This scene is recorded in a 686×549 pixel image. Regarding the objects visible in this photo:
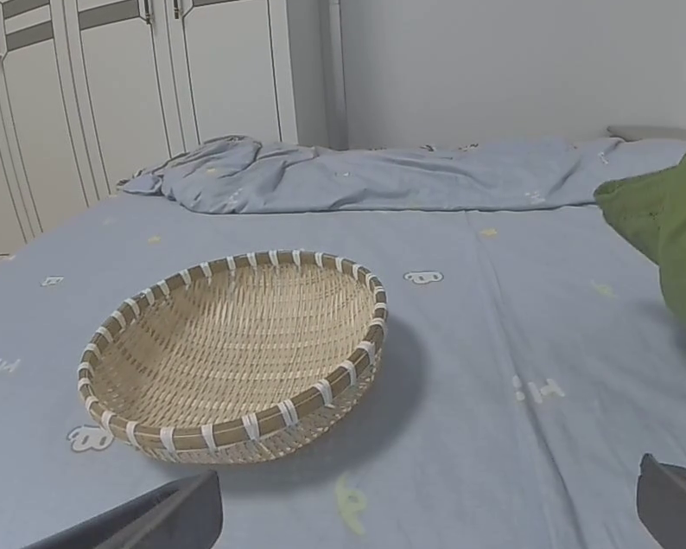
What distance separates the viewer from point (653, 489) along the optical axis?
7.4 centimetres

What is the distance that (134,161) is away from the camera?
149.9cm

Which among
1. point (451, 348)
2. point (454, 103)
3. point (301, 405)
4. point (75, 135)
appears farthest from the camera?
point (454, 103)

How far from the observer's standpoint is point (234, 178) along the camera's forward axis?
0.999 meters

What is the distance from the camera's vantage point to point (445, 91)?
1.708m

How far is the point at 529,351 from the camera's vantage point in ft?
1.394

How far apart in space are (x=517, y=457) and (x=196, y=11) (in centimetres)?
144.6

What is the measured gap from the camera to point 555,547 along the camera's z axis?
24.1 centimetres

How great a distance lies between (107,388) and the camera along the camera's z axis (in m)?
0.380

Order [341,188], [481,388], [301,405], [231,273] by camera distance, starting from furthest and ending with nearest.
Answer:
[341,188] → [231,273] → [481,388] → [301,405]

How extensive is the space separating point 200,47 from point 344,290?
1170 mm

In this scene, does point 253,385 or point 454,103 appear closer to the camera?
point 253,385

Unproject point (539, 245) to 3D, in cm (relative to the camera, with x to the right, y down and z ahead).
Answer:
(30.5, -4.6, 65.2)

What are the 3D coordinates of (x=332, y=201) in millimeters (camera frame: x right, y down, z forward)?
(-22, -141, 868)

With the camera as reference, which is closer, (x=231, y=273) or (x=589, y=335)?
(x=589, y=335)

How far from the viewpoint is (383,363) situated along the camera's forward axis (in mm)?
439

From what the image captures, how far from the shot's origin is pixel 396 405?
38.6cm

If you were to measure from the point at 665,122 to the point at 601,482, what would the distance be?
6.547ft

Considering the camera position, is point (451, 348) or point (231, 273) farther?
point (231, 273)

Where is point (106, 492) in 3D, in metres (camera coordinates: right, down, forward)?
(-0.192, 0.171, 0.324)

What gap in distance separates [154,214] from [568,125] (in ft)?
5.303

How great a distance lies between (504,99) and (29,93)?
1.836 m

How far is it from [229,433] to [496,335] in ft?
0.978
